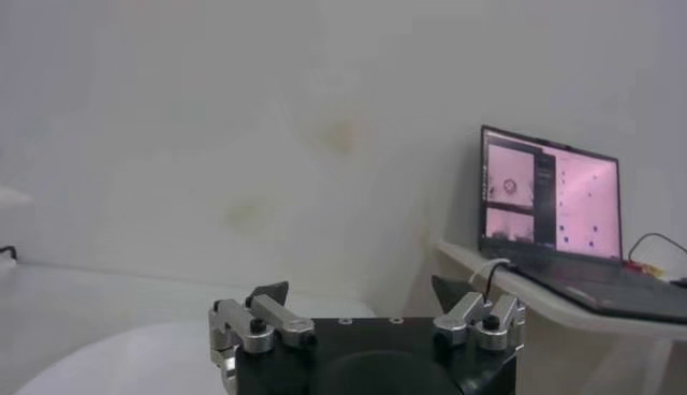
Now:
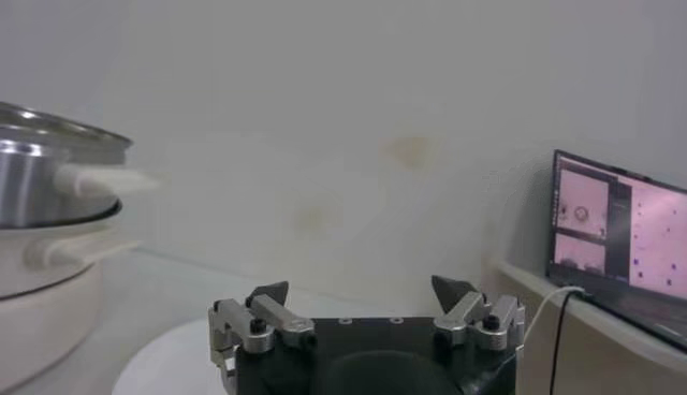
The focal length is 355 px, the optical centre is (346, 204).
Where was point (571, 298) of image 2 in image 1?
[497, 270]
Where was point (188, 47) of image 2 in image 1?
[86, 41]
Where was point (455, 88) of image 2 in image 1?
[380, 70]
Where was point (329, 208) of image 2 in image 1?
[260, 202]
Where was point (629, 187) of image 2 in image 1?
[553, 157]
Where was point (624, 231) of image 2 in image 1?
[550, 199]
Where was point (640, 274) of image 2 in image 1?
[566, 239]
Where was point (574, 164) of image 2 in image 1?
[501, 139]
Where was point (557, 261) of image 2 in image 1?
[489, 234]
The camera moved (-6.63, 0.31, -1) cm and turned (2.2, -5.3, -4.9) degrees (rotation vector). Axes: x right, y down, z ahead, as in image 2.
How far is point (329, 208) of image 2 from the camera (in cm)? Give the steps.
In image 1: (260, 202)
Lens distortion: small
Corrected for the turn = (260, 202) rotated by (-2.2, 5.3, 4.9) degrees = (294, 210)
Disparity in x = 294 - 329 = -35 px
Pixels from centre = 294 - 346 = -52 px
Depth = (focal length * move right - pixels from centre * move ahead) / disparity = (355 * (-6.63) - (-52) * (-1)) / (-35) = (-2353.65 - 52) / (-35) = -2405.65 / (-35) = 68.7 cm
